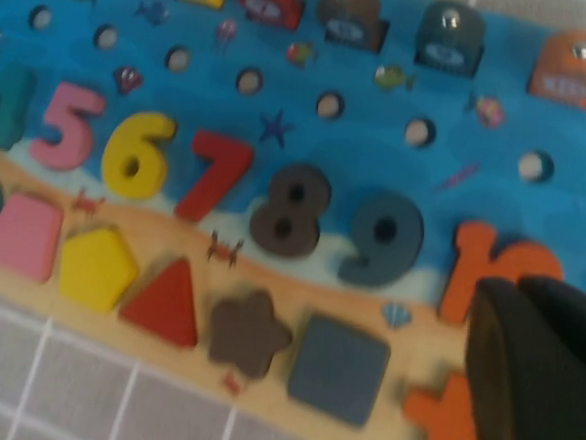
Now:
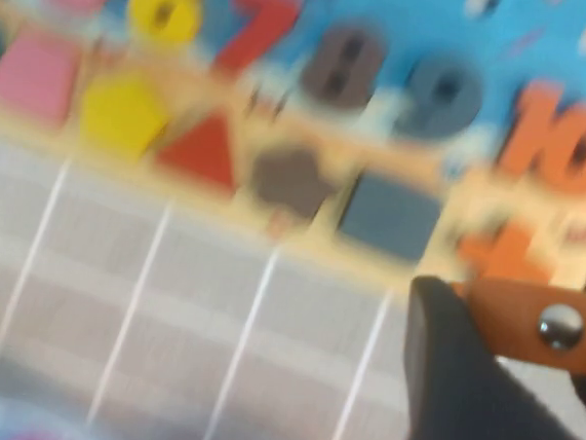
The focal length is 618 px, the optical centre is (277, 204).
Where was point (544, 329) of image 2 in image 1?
out of view
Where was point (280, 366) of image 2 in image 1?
out of view
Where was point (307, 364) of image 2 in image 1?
out of view
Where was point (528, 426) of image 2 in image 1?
on the gripper
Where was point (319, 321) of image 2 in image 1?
out of view
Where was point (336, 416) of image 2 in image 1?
out of view
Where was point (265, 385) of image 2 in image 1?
out of view
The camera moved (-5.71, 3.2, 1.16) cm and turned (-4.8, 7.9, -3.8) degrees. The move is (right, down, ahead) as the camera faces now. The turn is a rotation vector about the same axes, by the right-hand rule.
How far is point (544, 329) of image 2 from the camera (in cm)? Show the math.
Same point in image 1: out of view, so can't triangulate
Depth ≈ 9.5 cm
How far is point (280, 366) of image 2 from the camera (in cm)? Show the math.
Same point in image 1: out of view, so can't triangulate
Depth ≈ 25.4 cm
